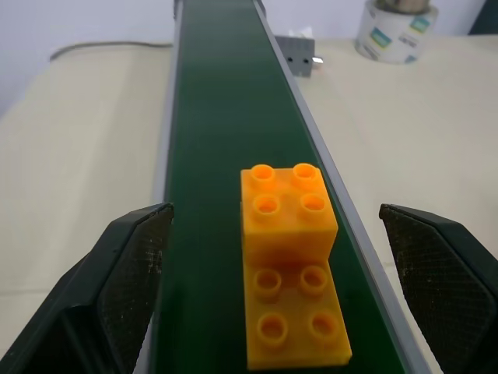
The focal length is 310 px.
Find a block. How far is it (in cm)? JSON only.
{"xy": [292, 258], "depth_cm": 9.6}
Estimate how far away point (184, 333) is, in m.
0.097
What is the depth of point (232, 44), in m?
0.268
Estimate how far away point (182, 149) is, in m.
0.162
